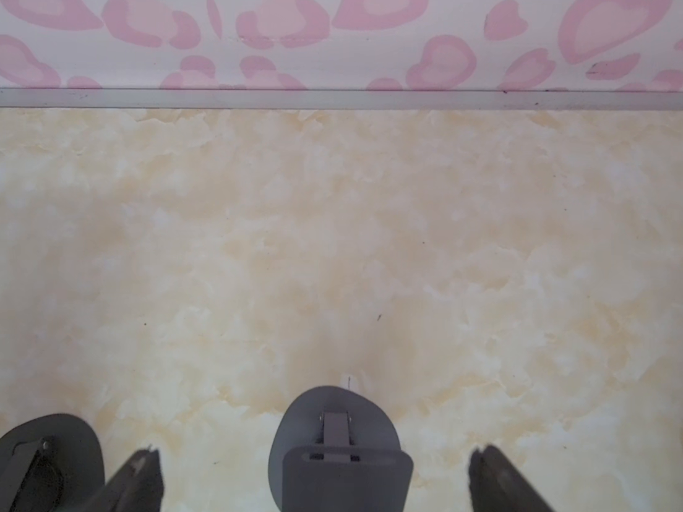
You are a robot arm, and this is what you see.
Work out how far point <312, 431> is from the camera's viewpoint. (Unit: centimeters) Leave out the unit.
28.0
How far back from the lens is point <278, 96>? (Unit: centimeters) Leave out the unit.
36.7
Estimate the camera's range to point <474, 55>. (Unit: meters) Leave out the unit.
0.358
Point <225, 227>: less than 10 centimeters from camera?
no
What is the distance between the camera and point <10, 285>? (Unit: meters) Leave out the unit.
0.299
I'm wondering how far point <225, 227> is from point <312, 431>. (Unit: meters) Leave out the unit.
0.154
